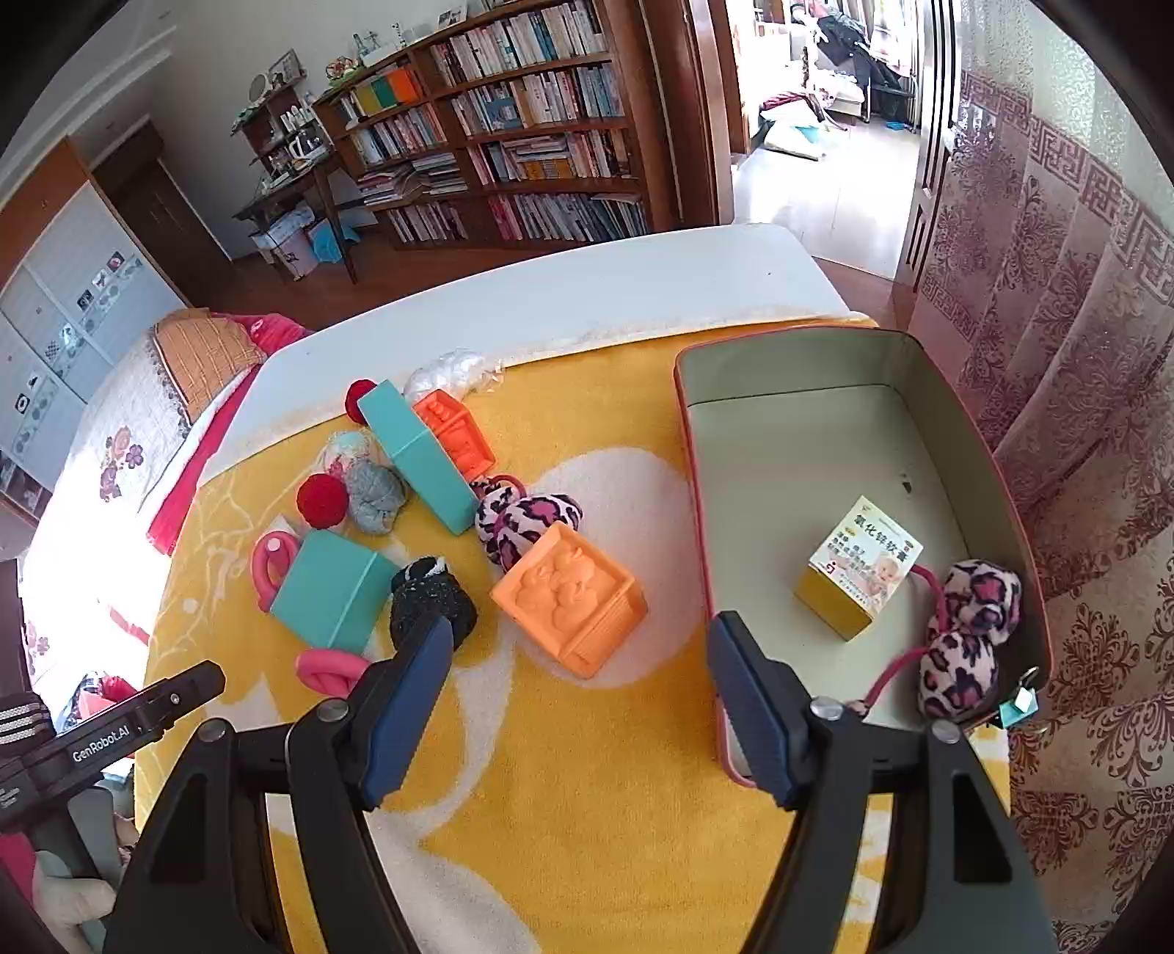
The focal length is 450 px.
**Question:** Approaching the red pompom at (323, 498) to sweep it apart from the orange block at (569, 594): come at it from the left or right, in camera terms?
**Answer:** right

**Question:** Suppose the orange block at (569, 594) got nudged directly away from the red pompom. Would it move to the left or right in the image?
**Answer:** right

